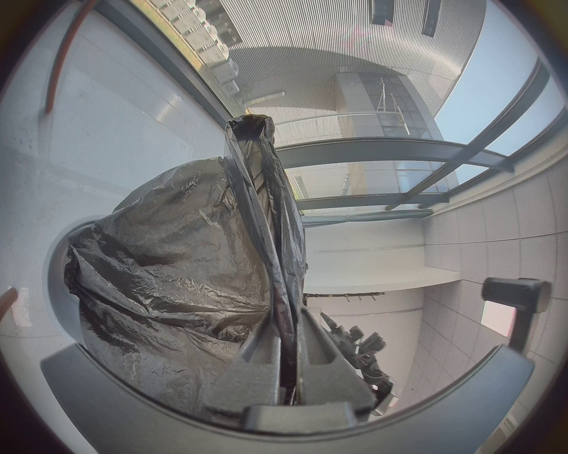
Looking through the camera, the spot at x=420, y=245 is about 8 feet away.
From the lens, the spot at x=351, y=210 is about 9 feet away.
The distance from the camera to the spot at x=206, y=145 is 2 feet.
distance from the spot at x=367, y=152 to the spot at x=366, y=214 is roughly 7 feet
In camera coordinates, the spot at x=367, y=152 has a depth of 3 feet.
